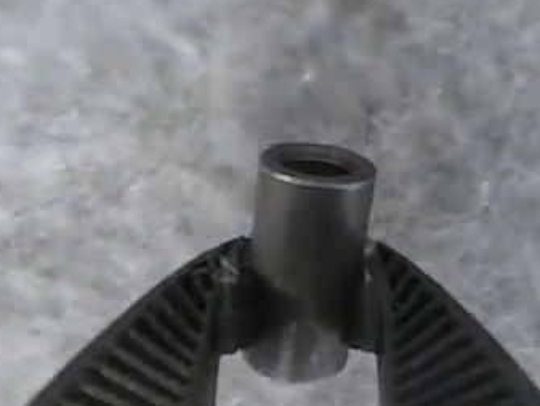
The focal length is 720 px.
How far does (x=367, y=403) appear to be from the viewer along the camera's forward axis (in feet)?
0.47

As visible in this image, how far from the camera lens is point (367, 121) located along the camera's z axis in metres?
0.13

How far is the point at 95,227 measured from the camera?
13.9cm

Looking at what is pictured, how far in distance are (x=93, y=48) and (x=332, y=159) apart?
0.153 feet

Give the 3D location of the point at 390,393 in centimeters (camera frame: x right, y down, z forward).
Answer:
(1.6, 2.5, 9.6)

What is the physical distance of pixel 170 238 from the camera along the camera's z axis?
13.8 centimetres

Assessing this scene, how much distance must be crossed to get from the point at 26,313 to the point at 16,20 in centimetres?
5.5

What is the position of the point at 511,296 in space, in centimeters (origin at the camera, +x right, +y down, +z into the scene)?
(4.5, 1.8, 13.4)

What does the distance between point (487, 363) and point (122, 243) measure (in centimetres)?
7.3

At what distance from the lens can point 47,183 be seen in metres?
0.14

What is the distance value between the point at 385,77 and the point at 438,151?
0.02 meters

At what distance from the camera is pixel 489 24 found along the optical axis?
0.390 ft

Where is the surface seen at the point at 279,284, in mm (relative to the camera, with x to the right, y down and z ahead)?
(2, 13, 116)

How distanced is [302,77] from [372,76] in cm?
1.2

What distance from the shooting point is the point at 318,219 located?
109mm

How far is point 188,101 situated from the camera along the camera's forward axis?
5.10 inches

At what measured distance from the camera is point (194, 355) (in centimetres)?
10.4

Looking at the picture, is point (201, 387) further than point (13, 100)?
No
